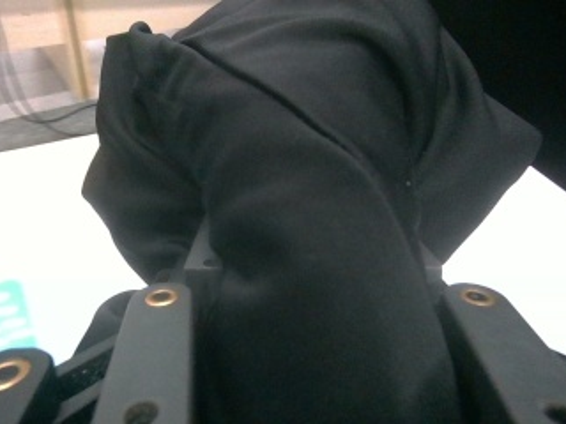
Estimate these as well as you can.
which one closer to camera, the spot at <322, 301> or the spot at <287, 29>? spot at <322, 301>
What is the true 3D distance from the spot at <271, 32> to the spot at <121, 105>, in cm? Just the number. 4.6
From where this photo was taken, how far away is the spot at <294, 327>, in cm? Just the number. 6.6
Camera-to-spot at <121, 105> range, in cm? Just the number. 10.5
Distance of the spot at <243, 69> from camera < 20 centimetres? yes
Depth of the spot at <363, 85> from the viewer, in cm? Just the number. 9.1
i need the depth for the spot at <271, 32>
Measure in cm. Just the number. 9.4
How far is the spot at <287, 29> to the spot at <363, 85>, in cm? Just the number. 2.4
